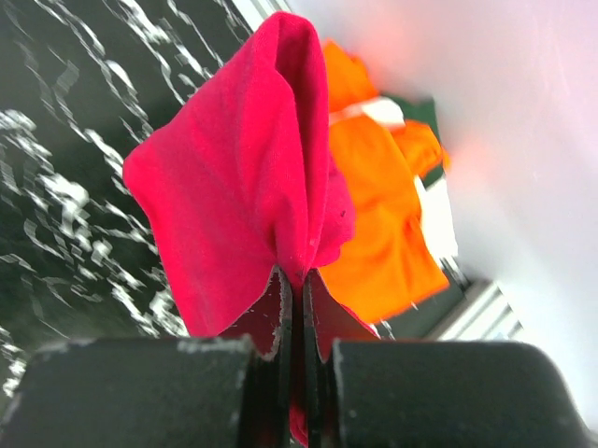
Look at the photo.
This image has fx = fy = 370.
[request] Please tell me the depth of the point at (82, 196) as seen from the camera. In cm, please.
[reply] The camera is 35.0 centimetres from the point at (82, 196).
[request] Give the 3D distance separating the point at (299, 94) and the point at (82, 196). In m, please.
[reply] Best guess: 0.295 metres.
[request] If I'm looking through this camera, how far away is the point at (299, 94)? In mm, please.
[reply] Somewhere near 146 millimetres.
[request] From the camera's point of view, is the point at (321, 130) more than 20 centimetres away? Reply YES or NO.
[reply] NO
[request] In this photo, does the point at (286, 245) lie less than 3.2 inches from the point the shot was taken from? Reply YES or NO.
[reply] NO
